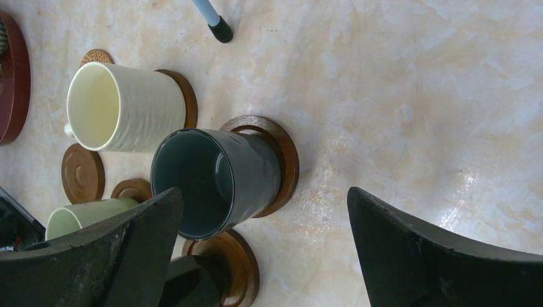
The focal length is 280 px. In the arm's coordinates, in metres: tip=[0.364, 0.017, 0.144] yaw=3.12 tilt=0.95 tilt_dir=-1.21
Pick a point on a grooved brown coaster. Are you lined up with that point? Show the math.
Grooved brown coaster: at (84, 176)
Where the gripper would land, going straight down: (329, 175)
Offset right in the picture: about -0.410 m
Offset up in the picture: about -0.021 m
Picture right, in the arm's axes = (cos(yaw), sin(yaw)) = (cos(3.12), sin(3.12)) = (-1.000, 0.022)
Picture up, in the arm's axes = (-sin(yaw), cos(yaw)) = (-0.022, -1.000)
Move = offset right * picture right + offset up * picture up = -0.410 * (-1.000, 0.022) + (-0.021) * (-0.022, -1.000) = (0.410, 0.012) m
Target = tip + move = (0.364, 0.017) + (0.410, 0.012) = (0.774, 0.029) m
Distance to move = sqrt(0.410^2 + 0.012^2) = 0.410 m
Lined up (within 0.02 m)? 0.410 >= 0.02, so no
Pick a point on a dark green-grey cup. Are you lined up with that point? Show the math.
Dark green-grey cup: at (216, 171)
Where the gripper would land, going straight down: (329, 175)
Offset right in the picture: about -0.119 m
Offset up in the picture: about 0.000 m
Picture right, in the arm's axes = (cos(yaw), sin(yaw)) = (cos(3.12), sin(3.12)) = (-1.000, 0.022)
Picture up, in the arm's axes = (-sin(yaw), cos(yaw)) = (-0.022, -1.000)
Move = offset right * picture right + offset up * picture up = -0.119 * (-1.000, 0.022) + 0.000 * (-0.022, -1.000) = (0.119, -0.003) m
Target = tip + move = (0.364, 0.017) + (0.119, -0.003) = (0.483, 0.014) m
Distance to move = sqrt(0.119^2 + (-0.003)^2) = 0.119 m
Lined up (within 0.02 m)? 0.119 >= 0.02, so no
